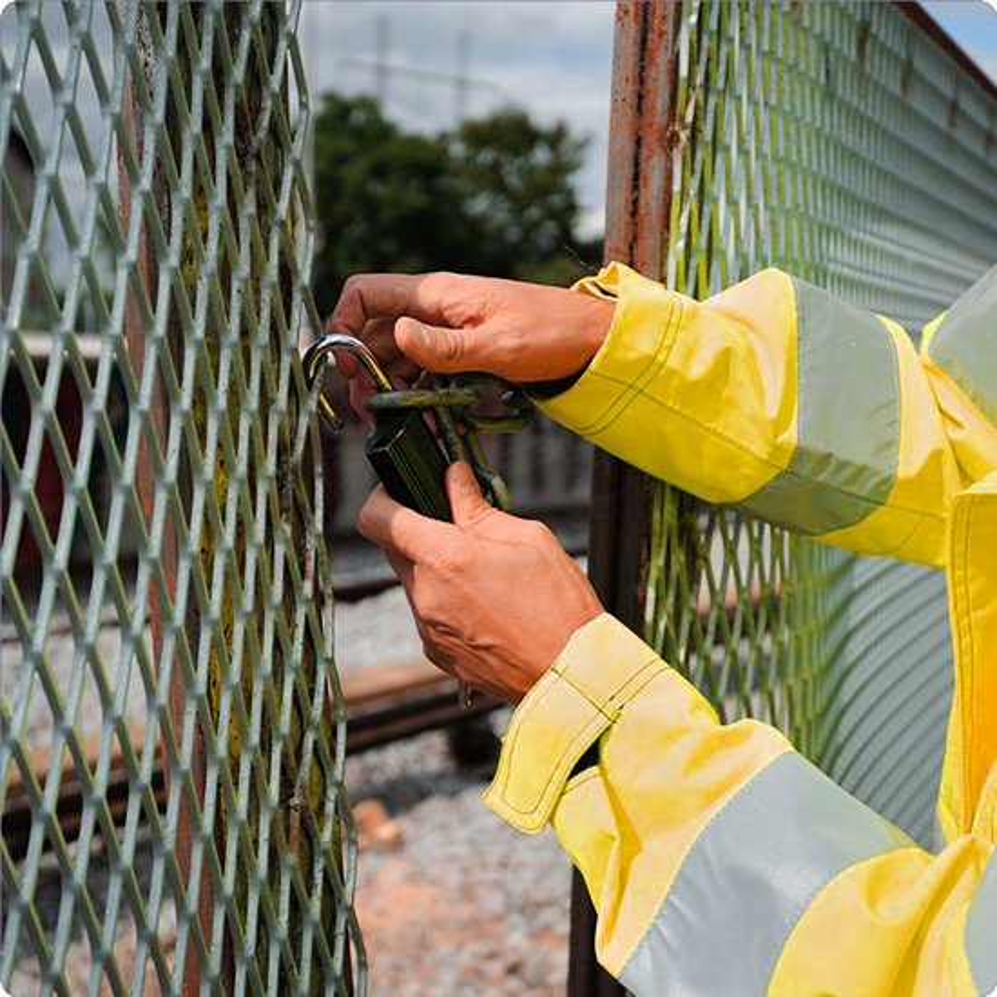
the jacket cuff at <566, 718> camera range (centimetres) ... 109.7
